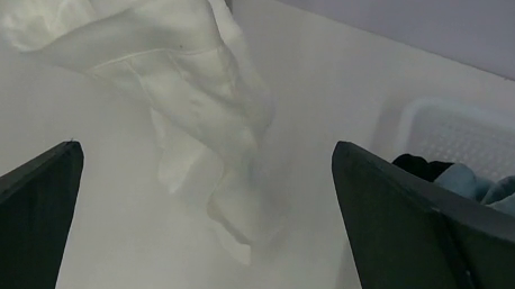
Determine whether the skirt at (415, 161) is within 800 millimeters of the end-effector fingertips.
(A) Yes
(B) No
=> A
